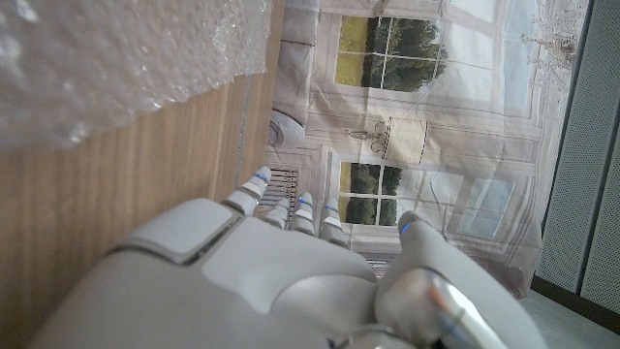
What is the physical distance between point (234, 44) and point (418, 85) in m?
0.510

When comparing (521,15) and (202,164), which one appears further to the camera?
(521,15)

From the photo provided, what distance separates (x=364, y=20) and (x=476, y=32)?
0.947ft

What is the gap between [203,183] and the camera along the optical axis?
200 mm

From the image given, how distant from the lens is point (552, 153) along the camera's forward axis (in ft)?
2.035

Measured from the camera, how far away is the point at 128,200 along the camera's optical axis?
0.110 m

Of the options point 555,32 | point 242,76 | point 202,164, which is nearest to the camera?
point 202,164

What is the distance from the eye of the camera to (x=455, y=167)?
0.614m

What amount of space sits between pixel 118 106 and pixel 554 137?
941mm

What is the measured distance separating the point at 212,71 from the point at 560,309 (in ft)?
5.645

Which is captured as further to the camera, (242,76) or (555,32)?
(555,32)

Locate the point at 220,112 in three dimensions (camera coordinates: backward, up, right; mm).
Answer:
(-215, 64, -94)

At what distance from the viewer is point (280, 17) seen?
0.499m

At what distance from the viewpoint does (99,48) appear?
3.27 inches

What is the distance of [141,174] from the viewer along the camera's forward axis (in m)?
0.117

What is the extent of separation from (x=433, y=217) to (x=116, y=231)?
732mm

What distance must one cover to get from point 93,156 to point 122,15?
2.21 inches

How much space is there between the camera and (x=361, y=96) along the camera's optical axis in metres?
0.572

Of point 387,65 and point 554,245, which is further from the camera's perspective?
point 554,245

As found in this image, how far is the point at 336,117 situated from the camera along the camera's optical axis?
59.1 cm

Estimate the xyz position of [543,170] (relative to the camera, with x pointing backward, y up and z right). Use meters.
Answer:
(-0.618, 0.032, 0.660)

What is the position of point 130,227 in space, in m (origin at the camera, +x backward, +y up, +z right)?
(-0.114, -0.022, -0.097)

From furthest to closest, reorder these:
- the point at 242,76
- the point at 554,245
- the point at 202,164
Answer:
the point at 554,245 → the point at 242,76 → the point at 202,164
